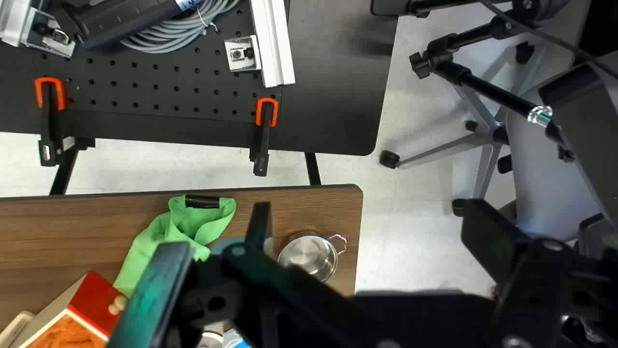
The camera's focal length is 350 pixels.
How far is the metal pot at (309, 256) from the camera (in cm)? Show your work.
Physical span ≈ 8.9 cm
Edges: (287, 240), (337, 260)
Span in the image = √((337 - 287)² + (260 - 240)²) = 54 px
Distance from the camera = focal length × physical span / span in the image = 350 × 8.9 / 54 = 57.7 cm
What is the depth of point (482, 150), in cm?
126.8
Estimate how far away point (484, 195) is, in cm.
130.4
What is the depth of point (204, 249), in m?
0.52
